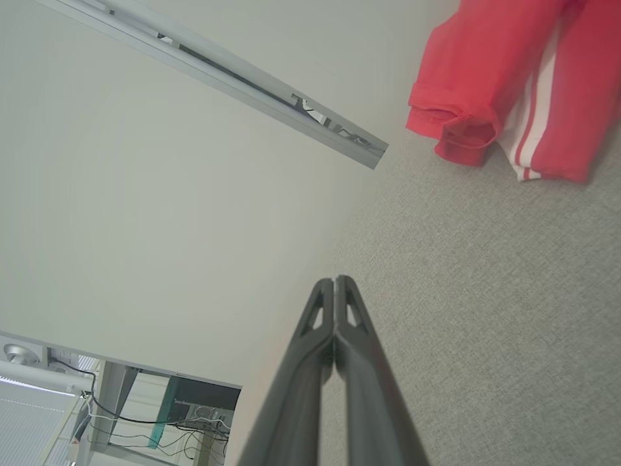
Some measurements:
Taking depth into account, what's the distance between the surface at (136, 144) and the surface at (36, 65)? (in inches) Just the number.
8.9
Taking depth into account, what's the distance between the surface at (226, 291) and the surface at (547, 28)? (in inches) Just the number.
37.4
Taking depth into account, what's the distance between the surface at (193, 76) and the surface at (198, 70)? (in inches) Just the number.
0.7
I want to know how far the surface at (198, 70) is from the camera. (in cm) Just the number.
69.8
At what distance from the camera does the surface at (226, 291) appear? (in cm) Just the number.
98.8
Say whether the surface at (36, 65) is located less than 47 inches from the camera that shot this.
yes
